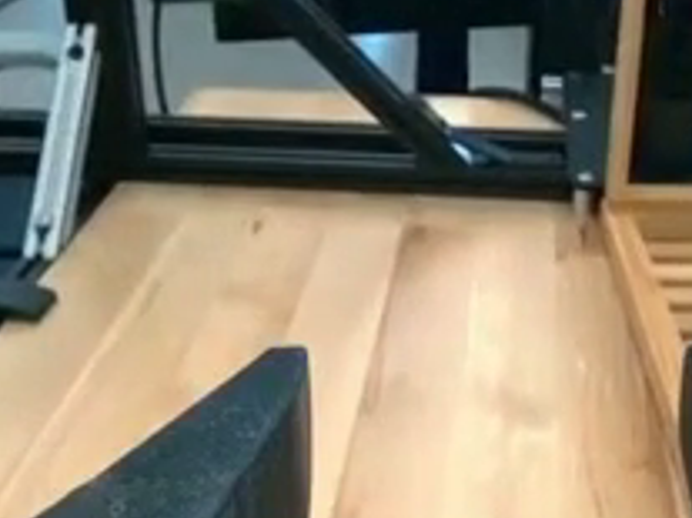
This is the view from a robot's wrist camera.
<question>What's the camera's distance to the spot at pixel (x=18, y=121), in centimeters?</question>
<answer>76.8</answer>
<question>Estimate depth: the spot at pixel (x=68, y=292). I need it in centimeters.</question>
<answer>61.2</answer>
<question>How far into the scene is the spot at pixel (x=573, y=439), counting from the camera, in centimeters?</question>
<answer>48.5</answer>
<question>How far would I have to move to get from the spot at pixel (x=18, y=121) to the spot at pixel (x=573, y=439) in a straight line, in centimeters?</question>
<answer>46.8</answer>
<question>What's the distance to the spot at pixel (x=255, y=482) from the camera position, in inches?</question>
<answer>3.2</answer>
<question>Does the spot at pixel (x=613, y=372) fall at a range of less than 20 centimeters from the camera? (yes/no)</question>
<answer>no</answer>
